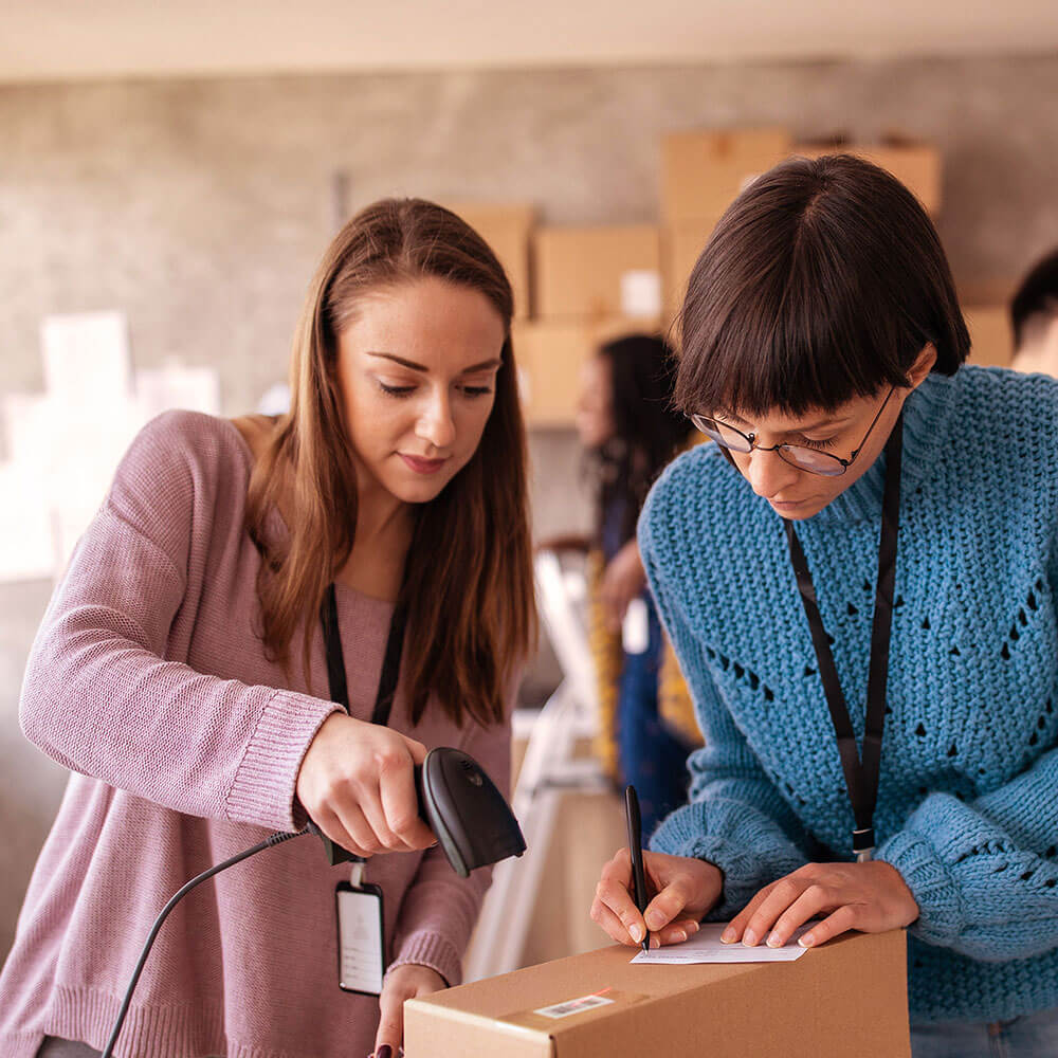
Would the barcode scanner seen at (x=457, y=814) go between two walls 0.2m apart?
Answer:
Yes
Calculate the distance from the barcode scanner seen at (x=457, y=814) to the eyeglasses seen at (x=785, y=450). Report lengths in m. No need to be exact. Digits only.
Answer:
0.4
